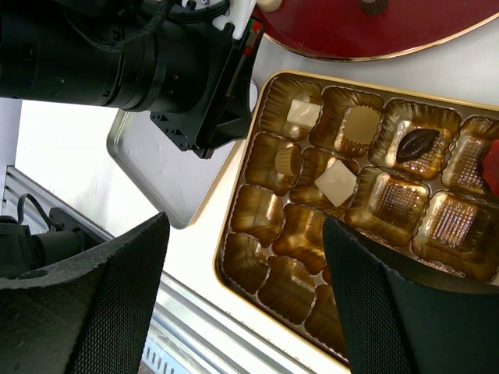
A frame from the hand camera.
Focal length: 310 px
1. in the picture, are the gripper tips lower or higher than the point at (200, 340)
The gripper tips are higher in the picture.
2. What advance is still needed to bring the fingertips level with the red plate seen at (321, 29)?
The forward distance from the fingertips along the tool axis to the red plate seen at (321, 29) is 18.8 cm.
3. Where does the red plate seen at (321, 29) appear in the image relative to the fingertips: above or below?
The red plate seen at (321, 29) appears above the fingertips in the image.
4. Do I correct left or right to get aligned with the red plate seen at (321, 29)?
In the photo, the red plate seen at (321, 29) is found to the right of the gripper.
